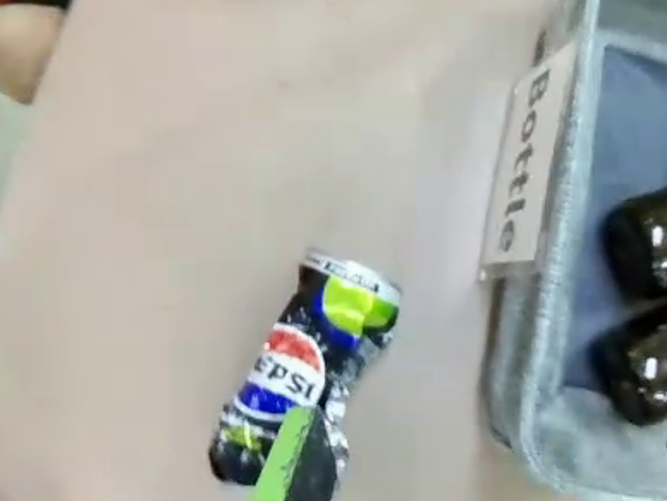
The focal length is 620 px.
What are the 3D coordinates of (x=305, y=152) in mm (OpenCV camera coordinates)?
(-17, -57, 358)

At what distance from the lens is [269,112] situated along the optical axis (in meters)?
0.365

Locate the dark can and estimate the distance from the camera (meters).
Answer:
(301,371), 0.298 meters

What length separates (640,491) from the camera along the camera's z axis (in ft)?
0.827

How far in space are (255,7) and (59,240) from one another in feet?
0.629

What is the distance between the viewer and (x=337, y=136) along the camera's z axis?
358 millimetres

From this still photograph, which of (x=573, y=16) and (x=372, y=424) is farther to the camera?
(x=372, y=424)

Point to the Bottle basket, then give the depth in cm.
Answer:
(528, 388), 24.2 cm

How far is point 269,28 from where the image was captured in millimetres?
374

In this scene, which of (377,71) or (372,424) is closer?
(372,424)

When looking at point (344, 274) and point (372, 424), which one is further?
point (372, 424)

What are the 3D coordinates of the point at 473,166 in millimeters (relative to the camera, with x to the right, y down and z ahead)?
(80, -48, 347)

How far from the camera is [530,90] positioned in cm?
31.7

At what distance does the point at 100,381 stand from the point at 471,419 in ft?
0.711

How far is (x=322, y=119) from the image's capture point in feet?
1.183

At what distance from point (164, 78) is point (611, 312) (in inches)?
11.91

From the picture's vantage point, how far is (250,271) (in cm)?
35.1

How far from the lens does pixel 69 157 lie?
0.374 metres

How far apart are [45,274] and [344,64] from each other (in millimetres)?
226
